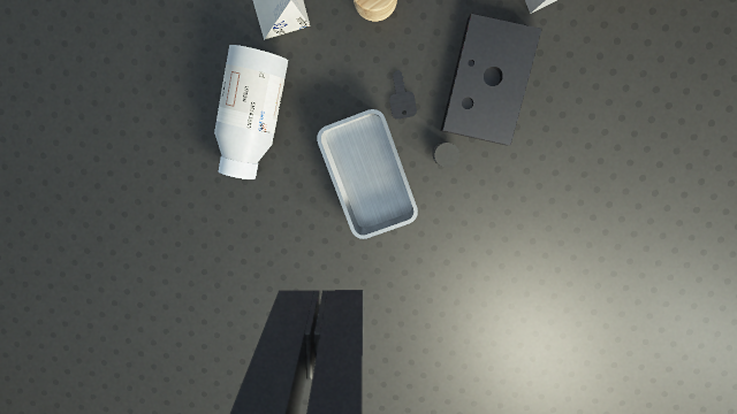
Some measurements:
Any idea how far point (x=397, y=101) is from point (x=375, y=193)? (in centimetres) 8 cm
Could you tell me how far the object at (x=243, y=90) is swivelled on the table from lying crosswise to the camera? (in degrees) 77 deg
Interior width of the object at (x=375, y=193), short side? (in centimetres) 5 cm
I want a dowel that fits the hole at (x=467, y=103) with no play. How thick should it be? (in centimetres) 1 cm
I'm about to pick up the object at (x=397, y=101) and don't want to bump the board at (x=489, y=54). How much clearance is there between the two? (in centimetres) 2 cm
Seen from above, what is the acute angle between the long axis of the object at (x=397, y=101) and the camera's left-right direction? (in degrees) 80 deg
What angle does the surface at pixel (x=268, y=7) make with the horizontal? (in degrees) 61 deg
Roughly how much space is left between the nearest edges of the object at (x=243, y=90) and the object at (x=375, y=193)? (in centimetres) 4 cm
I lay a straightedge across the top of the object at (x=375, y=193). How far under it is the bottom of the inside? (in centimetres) 3 cm
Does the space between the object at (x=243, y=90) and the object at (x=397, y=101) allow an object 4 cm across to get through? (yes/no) yes
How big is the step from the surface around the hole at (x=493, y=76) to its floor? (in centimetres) 1 cm
